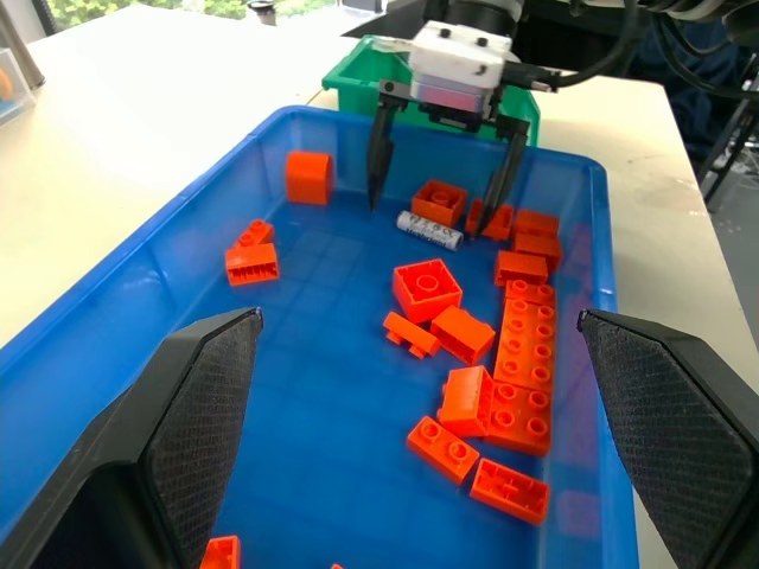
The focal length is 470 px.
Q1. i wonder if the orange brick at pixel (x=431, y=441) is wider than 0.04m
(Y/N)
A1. N.

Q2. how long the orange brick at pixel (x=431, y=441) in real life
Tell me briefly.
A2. 0.031m, roughly.

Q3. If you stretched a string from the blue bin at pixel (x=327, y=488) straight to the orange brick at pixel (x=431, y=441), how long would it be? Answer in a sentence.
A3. My estimate is 0.051m.

